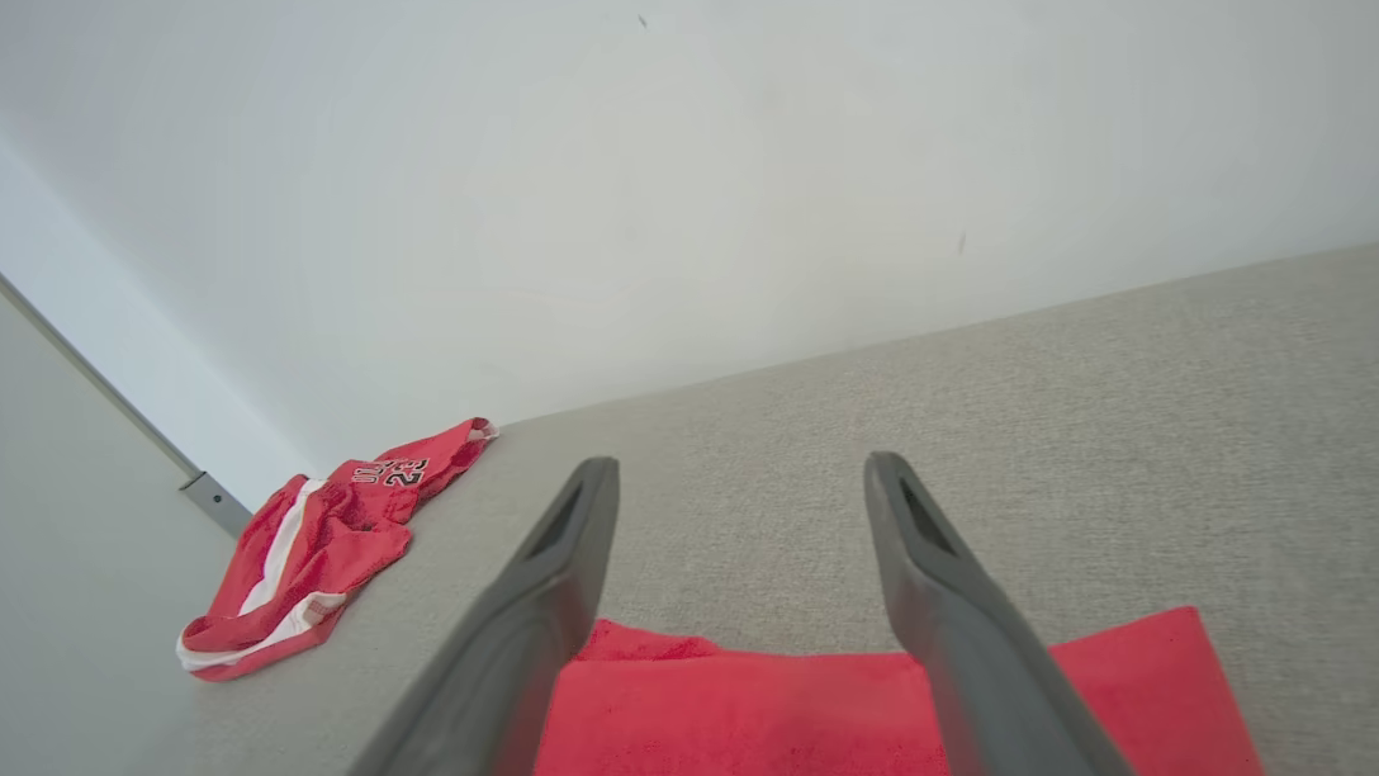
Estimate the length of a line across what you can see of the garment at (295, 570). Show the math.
Physical size ≈ 23.8 cm
Edges: (199, 676), (412, 443)
Apparent size = √((412 - 199)² + (676 - 443)²) = 316 px
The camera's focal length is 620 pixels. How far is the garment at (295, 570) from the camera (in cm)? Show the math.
Distance = focal length × physical size / apparent size = 620 × 23.8 / 316 = 46.7 cm
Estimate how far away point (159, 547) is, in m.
0.90
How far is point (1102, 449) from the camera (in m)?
0.24
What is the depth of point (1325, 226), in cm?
41.1
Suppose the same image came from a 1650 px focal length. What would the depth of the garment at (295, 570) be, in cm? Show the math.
Distance = focal length × physical size / apparent size = 1650 × 23.8 / 316 = 124.3 cm
